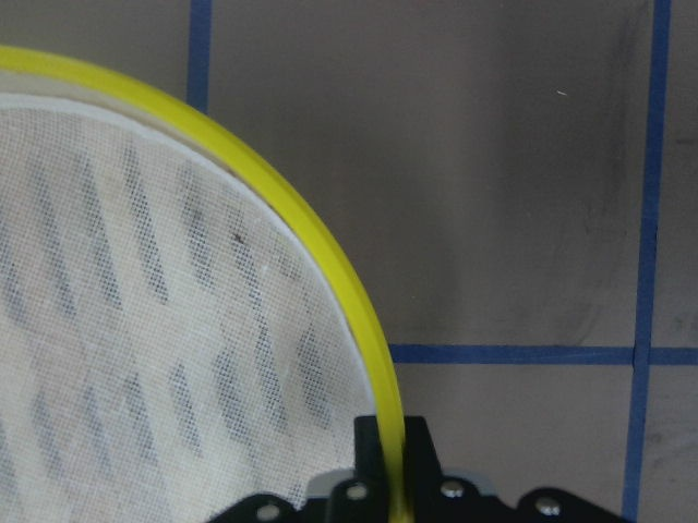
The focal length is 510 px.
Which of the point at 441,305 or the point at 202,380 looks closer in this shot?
the point at 202,380

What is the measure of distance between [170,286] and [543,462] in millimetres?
225

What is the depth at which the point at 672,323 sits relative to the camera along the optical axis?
0.283 metres

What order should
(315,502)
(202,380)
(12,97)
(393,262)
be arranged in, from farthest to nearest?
1. (393,262)
2. (202,380)
3. (12,97)
4. (315,502)

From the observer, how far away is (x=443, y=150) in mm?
262

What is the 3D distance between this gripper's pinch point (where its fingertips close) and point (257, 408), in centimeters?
4.4

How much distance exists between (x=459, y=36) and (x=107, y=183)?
191 mm

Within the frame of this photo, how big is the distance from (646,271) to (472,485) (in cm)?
21.8

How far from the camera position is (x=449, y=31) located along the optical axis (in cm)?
25.9

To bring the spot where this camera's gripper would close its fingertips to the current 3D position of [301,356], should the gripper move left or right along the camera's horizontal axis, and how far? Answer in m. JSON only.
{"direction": "left", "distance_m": 0.028}

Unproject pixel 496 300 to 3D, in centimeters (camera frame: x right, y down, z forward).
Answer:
(7.7, 2.1, 27.0)

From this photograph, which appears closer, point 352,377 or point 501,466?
point 352,377

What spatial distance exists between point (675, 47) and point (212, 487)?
1.026 ft

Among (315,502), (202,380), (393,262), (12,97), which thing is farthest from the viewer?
(393,262)

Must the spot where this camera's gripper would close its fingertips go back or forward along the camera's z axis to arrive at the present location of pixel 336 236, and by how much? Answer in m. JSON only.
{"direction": "forward", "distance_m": 0.098}

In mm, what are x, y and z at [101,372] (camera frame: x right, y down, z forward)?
(-83, 37, 168)

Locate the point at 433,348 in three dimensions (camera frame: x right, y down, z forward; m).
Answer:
(0.043, 0.046, 0.267)

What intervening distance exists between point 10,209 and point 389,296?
0.168 m

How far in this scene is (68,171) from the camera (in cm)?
15.2

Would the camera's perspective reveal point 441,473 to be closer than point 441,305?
Yes

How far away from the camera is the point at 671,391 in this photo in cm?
28.5

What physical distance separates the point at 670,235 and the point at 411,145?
0.154 metres

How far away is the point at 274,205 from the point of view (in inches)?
5.00

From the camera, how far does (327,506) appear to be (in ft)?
0.365

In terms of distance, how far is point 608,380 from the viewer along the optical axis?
0.280 m

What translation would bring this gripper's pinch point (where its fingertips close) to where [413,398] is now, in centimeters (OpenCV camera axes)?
(2.1, 1.4, 10.7)

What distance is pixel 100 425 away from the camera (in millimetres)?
171
